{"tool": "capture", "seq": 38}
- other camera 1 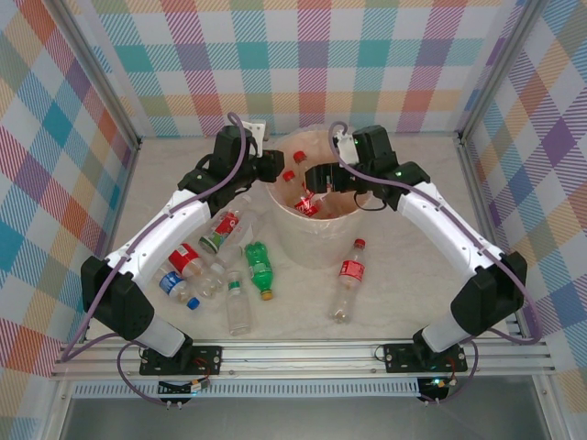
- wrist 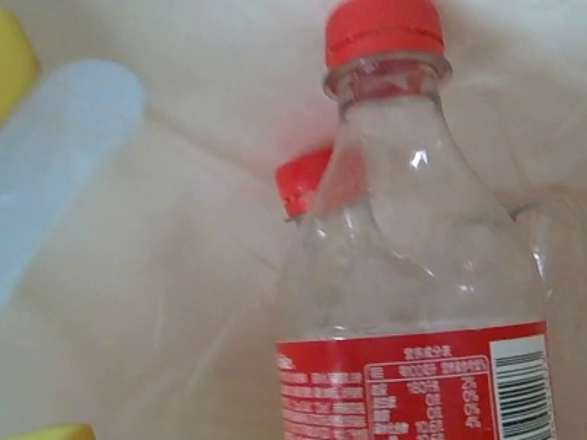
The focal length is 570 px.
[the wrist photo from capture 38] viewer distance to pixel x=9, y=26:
120 mm
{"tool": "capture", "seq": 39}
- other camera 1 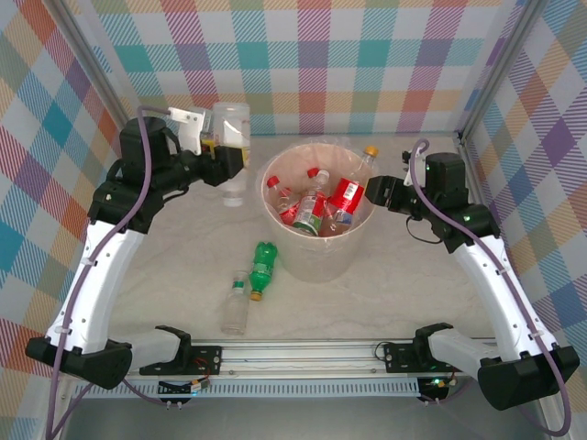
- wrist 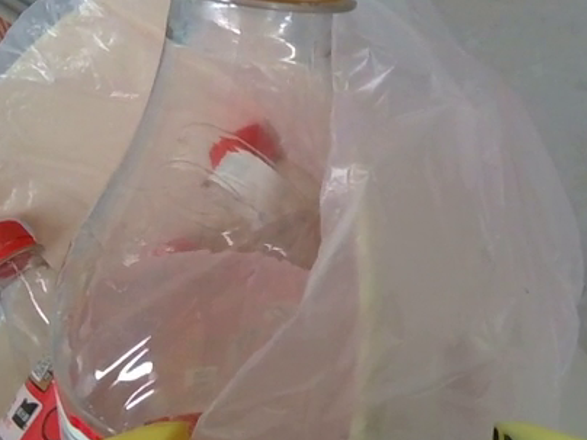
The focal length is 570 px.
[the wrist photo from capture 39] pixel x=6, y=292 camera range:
275 mm
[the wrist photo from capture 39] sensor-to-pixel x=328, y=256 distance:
85 mm
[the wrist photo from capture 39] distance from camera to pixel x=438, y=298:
91 mm
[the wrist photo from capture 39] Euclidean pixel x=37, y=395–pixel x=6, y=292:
105 mm
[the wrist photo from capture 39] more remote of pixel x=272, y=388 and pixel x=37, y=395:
pixel x=37, y=395
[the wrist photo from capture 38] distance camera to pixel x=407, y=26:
135 mm
